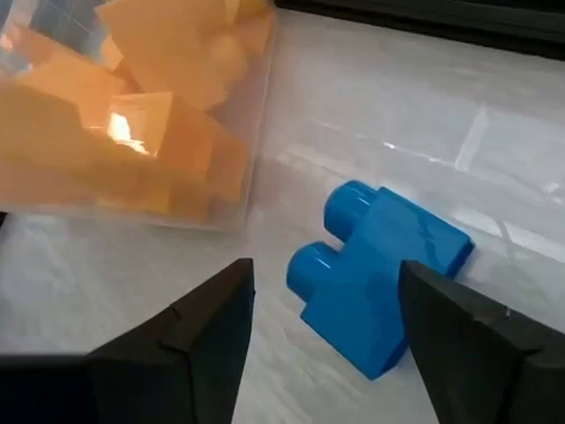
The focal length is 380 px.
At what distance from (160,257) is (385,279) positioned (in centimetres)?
16.5

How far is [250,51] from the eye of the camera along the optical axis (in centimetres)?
22.5

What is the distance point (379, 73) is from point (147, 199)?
13.4 centimetres

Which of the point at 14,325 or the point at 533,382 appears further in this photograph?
the point at 14,325

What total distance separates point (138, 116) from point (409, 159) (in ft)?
0.413

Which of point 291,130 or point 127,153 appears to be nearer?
point 127,153

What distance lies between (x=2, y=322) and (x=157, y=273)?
204 millimetres

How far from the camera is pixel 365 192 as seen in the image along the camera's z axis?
6.30 inches

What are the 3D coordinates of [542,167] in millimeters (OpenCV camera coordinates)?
(105, -18, 150)

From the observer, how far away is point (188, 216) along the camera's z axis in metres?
0.213

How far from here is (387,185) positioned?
0.600 ft

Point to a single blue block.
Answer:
(391, 265)

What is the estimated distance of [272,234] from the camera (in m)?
0.213

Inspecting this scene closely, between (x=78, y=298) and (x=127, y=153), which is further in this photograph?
(x=78, y=298)

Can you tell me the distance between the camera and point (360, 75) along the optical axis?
0.656ft

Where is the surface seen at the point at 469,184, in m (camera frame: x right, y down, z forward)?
(0.081, -0.012, 0.164)

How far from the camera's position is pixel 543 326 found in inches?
2.58

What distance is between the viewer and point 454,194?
0.544ft
